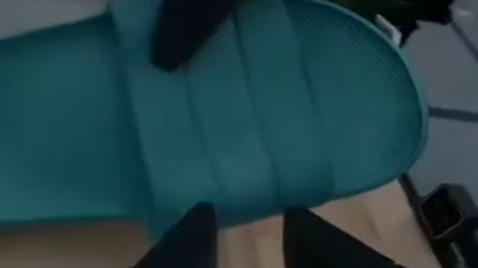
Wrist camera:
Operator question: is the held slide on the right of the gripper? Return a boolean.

False

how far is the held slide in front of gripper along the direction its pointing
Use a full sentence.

The along-axis distance from the fingertips to the held slide works out to 9.8 centimeters.

